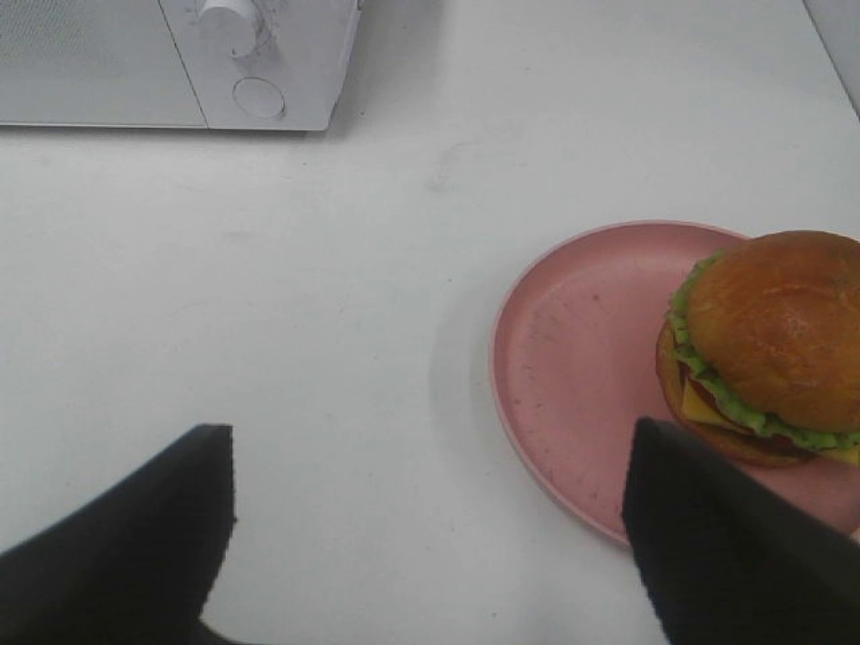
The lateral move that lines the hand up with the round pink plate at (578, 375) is 9 cm to the right.
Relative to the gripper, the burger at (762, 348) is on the right.
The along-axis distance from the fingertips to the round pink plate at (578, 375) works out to 24 cm.
